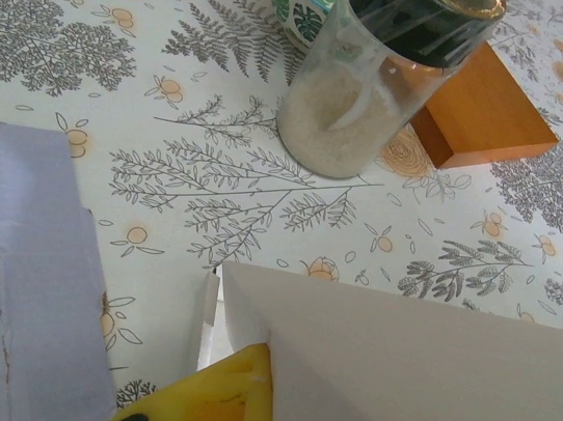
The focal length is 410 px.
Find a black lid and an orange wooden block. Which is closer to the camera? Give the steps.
Black lid: at (430, 16), depth ≈ 14.8 cm
Orange wooden block: at (479, 119), depth ≈ 28.7 cm
Compare the depths: 14.8 < 28.7
Closer: black lid
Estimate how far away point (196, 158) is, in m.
0.211
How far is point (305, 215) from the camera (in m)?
0.218
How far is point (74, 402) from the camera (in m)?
0.138
